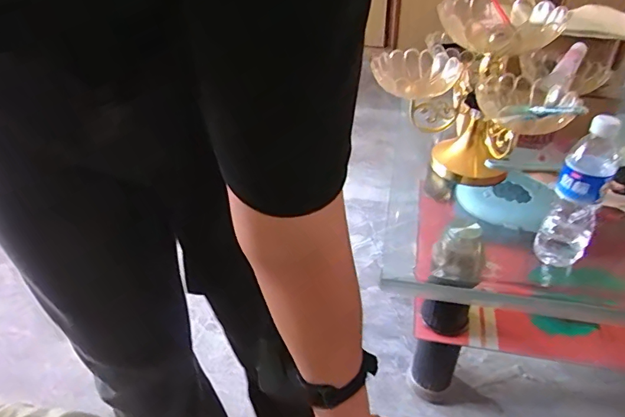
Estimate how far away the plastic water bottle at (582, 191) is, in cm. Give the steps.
Edge pixels: (609, 115), (551, 266)
Physical size ≈ 22.3 cm
Apparent size = sqrt((609 - 551)^2 + (266 - 115)^2) = 162 px
Focal length ≈ 460 px
Depth = focal length * physical size / apparent size = 460 * 22.3 / 162 = 63.3 cm
